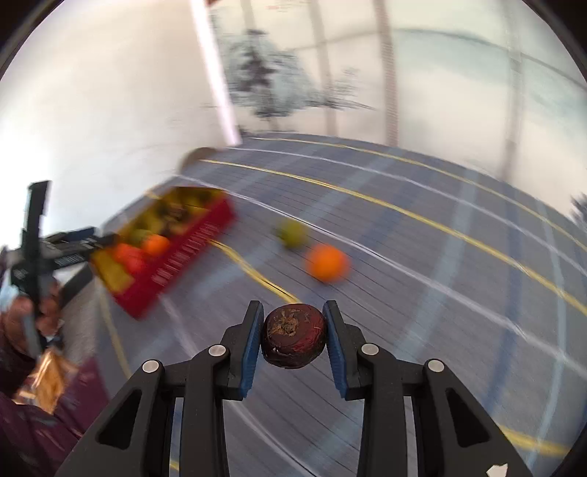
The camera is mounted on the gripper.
How far is the dark brown fruit at [294, 336] from the tin at [191, 250], in centimetres? Return JSON.
Answer:
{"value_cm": 24.6}
How far is the surface at [110, 165] from the surface at [406, 273], in centimetres? Return JSON.
Answer:
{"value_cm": 186.3}
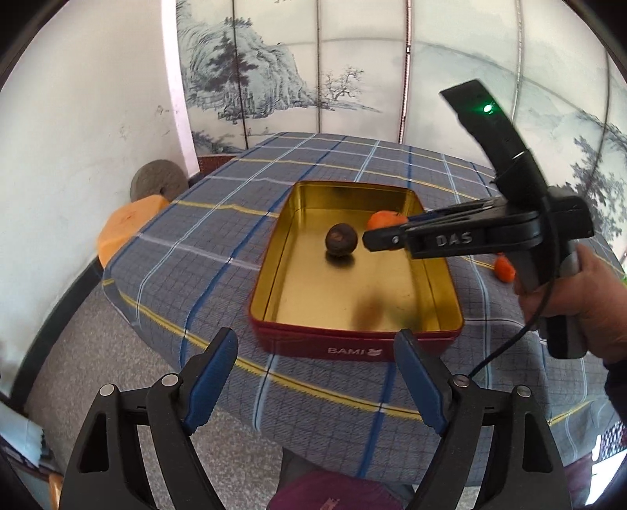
How far is the orange cushion at [127, 224] from the checked cloth at [220, 235], in centimetres? Return JSON.
Answer:
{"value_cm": 64.4}
How far is the surface at [192, 346] from the painted folding screen at [353, 71], in centimetres? Return JSON.
Answer:
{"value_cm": 120.0}
